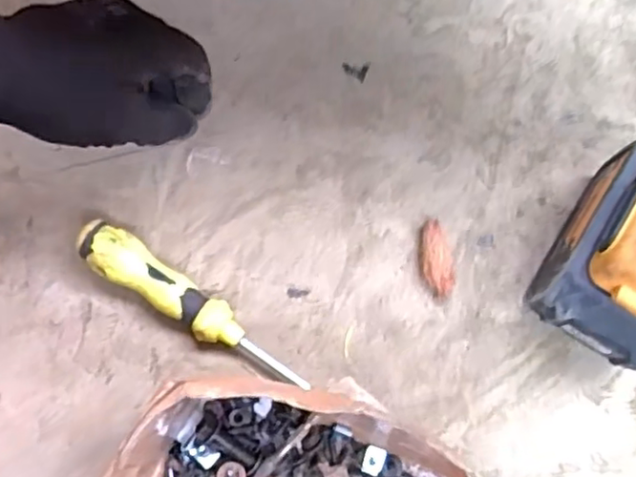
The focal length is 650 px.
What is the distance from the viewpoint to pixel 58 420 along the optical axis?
411 mm

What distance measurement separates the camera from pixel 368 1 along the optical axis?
47.3cm

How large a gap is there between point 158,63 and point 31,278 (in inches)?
6.91

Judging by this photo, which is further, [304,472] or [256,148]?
[256,148]

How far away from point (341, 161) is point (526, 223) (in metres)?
0.132

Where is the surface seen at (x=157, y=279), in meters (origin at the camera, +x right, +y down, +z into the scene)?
(-0.101, 0.025, 0.405)

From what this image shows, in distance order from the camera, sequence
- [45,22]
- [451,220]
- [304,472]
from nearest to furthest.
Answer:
1. [45,22]
2. [304,472]
3. [451,220]

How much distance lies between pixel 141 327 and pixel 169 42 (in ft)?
0.593

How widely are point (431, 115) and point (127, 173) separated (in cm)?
21.5

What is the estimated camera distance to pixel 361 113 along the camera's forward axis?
0.453 meters

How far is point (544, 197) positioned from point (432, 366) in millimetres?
139

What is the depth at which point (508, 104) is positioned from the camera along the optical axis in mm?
455

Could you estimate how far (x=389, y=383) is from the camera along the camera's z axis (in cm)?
41.3

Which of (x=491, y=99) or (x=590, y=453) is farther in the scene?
(x=491, y=99)

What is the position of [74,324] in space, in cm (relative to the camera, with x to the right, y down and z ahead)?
(-15.8, 5.6, 42.1)

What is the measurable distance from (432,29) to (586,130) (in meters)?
0.131

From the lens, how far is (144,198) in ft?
1.446

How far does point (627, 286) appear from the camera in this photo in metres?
0.338

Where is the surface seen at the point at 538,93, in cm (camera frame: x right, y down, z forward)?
(15.5, -10.3, 45.6)

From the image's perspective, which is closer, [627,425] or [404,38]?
[627,425]

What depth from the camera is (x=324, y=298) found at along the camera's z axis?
1.388ft

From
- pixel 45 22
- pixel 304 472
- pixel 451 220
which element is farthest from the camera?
pixel 451 220

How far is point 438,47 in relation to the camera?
1.520 ft
